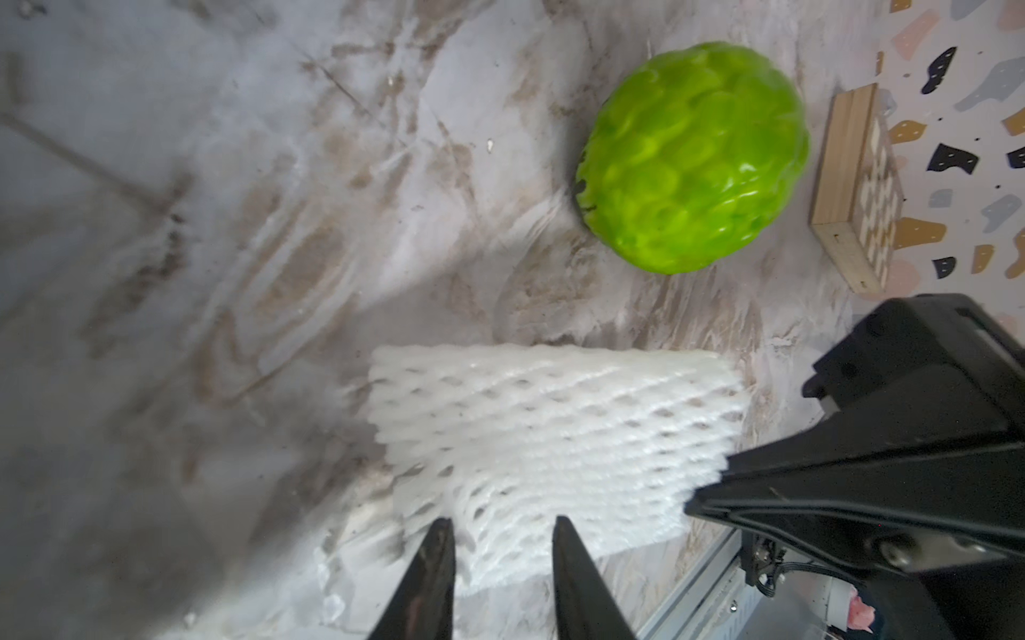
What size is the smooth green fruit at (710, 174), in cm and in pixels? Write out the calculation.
Physical size ≈ 6.7 cm
Edges: (620, 85), (763, 227)
Apparent size = √((763 - 620)² + (227 - 85)²) = 202 px
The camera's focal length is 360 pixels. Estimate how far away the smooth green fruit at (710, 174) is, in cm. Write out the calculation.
Distance = focal length × physical size / apparent size = 360 × 6.7 / 202 = 11.9 cm
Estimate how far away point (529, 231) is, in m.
0.14
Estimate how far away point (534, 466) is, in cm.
10.7
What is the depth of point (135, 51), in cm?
7.4
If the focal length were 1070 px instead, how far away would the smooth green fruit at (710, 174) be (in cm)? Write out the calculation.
Distance = focal length × physical size / apparent size = 1070 × 6.7 / 202 = 35.5 cm
